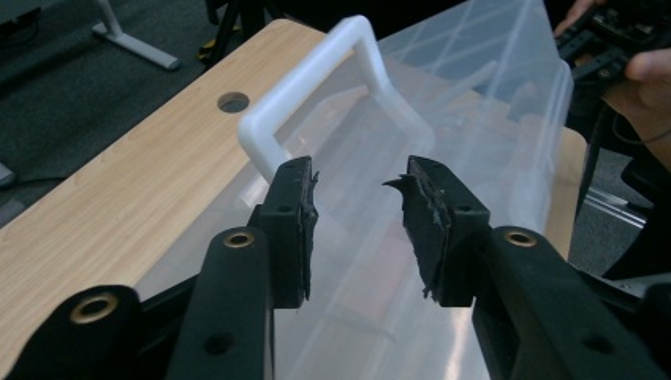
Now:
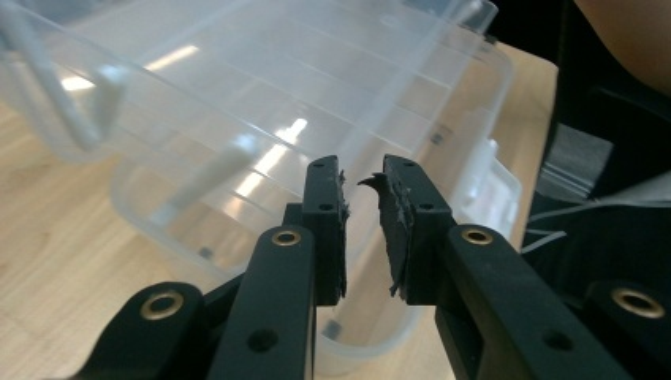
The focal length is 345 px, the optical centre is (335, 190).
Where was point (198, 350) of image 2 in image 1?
on the gripper
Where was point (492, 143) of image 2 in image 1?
hidden
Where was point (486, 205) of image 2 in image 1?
hidden
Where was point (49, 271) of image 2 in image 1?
out of view
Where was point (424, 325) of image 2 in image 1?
out of view
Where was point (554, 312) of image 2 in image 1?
on the gripper
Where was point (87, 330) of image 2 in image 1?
out of view
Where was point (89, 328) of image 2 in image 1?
out of view
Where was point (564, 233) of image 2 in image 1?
hidden
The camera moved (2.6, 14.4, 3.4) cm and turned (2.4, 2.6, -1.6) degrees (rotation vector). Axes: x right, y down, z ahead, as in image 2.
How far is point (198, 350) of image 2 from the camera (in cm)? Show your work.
In image 1: it moves with the camera, so can't triangulate
Estimated depth ≈ 5.9 cm
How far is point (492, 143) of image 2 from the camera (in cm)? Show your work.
In image 1: hidden, so can't triangulate
Estimated depth ≈ 25.3 cm
